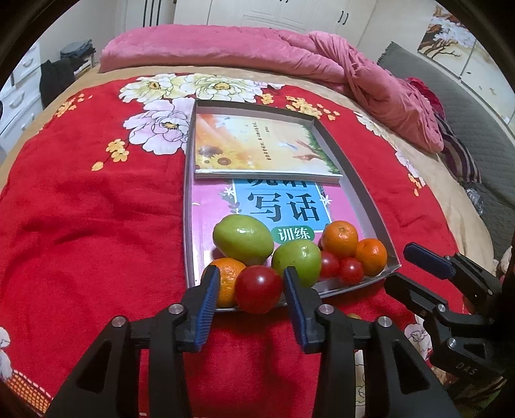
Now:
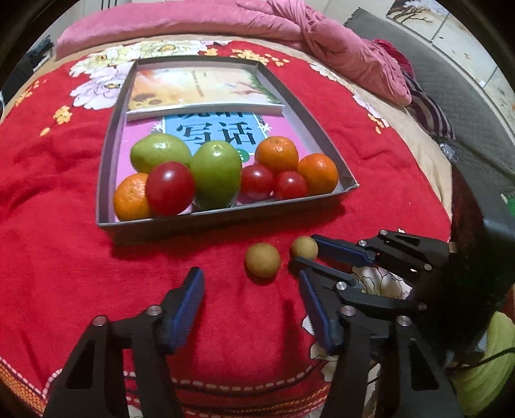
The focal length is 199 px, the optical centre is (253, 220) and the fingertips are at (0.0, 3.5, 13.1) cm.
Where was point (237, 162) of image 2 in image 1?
[319, 262]
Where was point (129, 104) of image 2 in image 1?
[196, 159]
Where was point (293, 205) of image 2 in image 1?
[351, 289]
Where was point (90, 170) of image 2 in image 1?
[157, 230]
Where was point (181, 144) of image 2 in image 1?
[263, 230]
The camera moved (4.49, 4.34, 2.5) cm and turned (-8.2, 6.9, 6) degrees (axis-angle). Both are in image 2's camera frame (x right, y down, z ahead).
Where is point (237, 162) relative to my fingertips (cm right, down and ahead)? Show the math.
Match in image 1: (319, 262)
Lens distortion: small
With the camera's turn undone = (319, 262) rotated by (8.2, -6.9, -6) degrees = (295, 227)
Disparity in y = 227 - 162 = 65 px
Pixels from centre = 227 - 220 = 7 px
Depth = (focal length · move down - pixels from centre · move ahead) / disparity = (199 · 4.34 - 7 · 2.5) / 65 = (863.66 - 17.5) / 65 = 846.16 / 65 = 13.0 cm
Right of the camera = (x - centre x) · depth / focal length = (237 - 253) · 13.0 / 199 = -1.0 cm
Down from the camera = (y - centre y) · depth / focal length = (162 - 220) · 13.0 / 199 = -3.8 cm
Offset = (right, down, depth) - fingertips = (-1.0, -3.8, 13.0) - (0.0, 3.5, 13.1) = (-1.0, -7.3, -0.1) cm
Between the fingers? no
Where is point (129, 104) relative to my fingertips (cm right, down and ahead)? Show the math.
Match in image 1: (196, 159)
Lens distortion: too large to triangulate
Estimated depth ≈ 16.8 cm
Right of the camera ≈ -14.4 cm
Down from the camera ≈ -13.4 cm
Offset = (right, down, depth) - fingertips = (-14.4, -13.4, 16.8) - (0.0, 3.5, 13.1) = (-14.4, -16.9, 3.7) cm
Between the fingers? no
